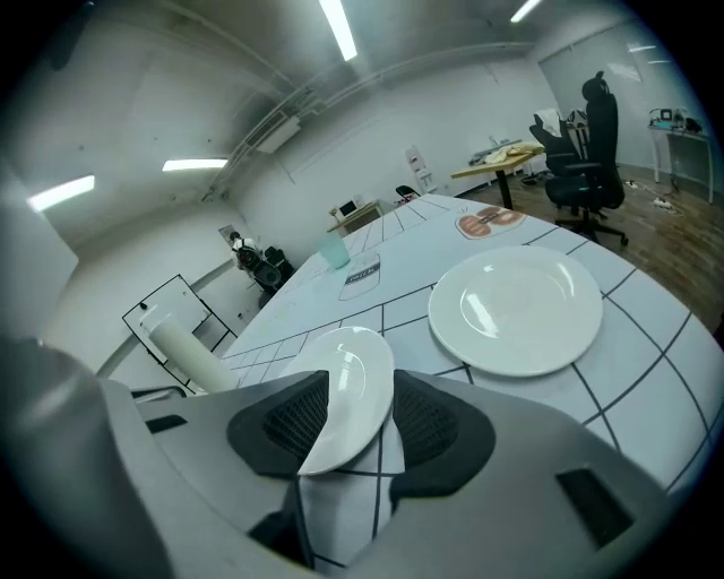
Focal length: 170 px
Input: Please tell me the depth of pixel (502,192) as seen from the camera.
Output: 1118 millimetres
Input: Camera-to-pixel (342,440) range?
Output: 100 millimetres
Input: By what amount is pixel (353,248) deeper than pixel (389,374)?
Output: 491 millimetres
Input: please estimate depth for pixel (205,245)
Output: 2831 millimetres
